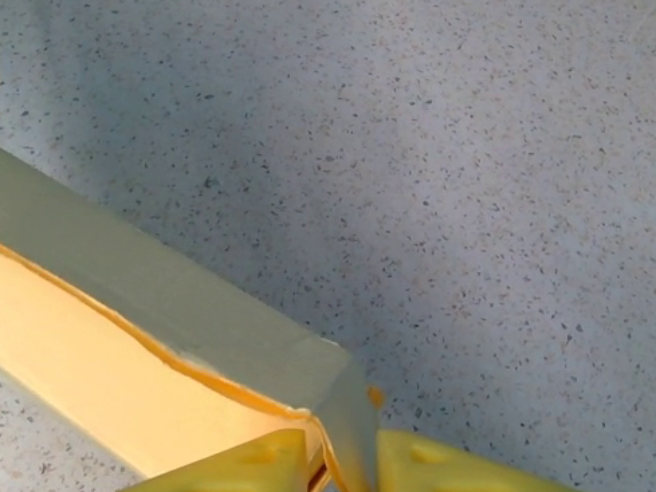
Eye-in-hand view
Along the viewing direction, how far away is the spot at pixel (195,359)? About 97 millimeters.
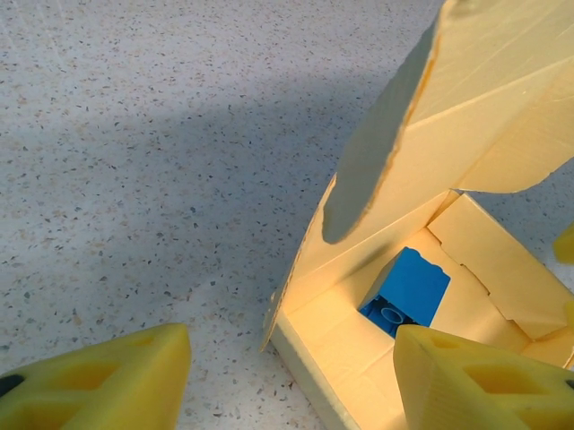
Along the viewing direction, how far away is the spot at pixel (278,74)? About 322 millimeters.
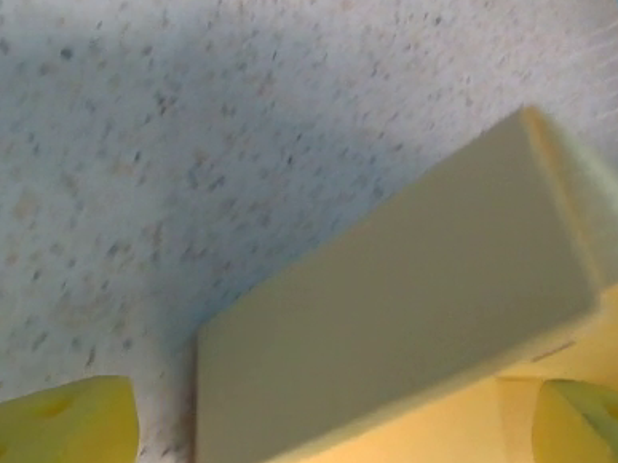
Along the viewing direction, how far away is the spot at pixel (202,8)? About 193 millimeters.
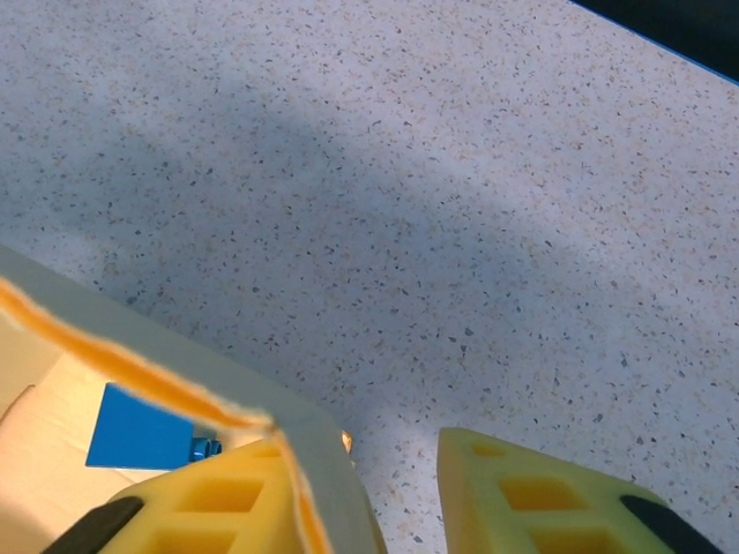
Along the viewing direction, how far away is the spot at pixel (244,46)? About 298 millimeters.
